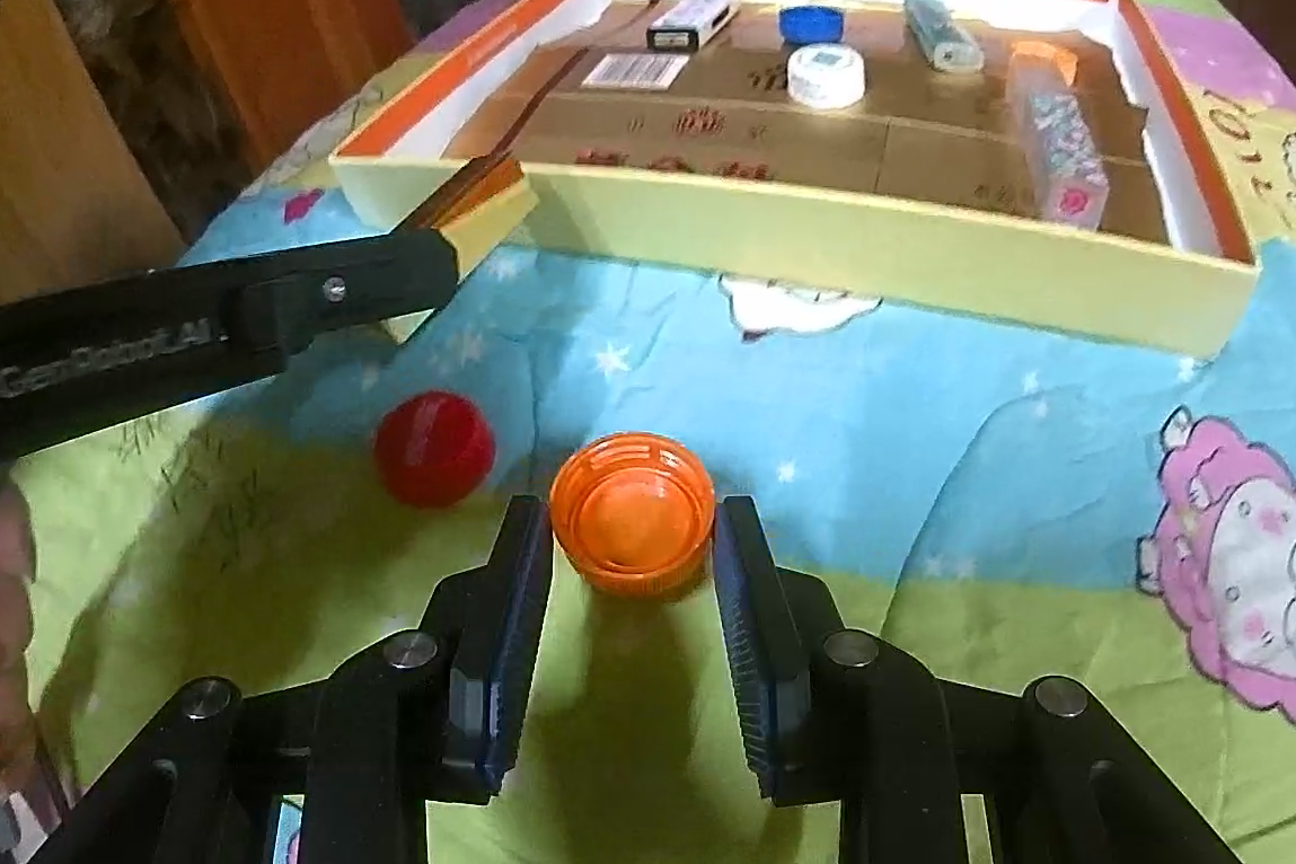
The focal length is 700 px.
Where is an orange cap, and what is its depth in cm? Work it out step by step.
Location: (634, 502)
Edges: (631, 433), (631, 596)
Size in the image = 596 - 433 = 163 px
Actual size: about 3.2 cm
Depth = focal length * actual size / size in the image = 700 * 3.2 / 163 = 13.7 cm
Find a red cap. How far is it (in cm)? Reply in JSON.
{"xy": [433, 447], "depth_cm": 16.3}
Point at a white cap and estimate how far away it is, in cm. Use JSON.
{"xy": [828, 75], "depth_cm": 24.0}
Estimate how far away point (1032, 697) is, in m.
0.06
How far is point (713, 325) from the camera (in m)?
0.19
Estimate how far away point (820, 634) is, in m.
0.08
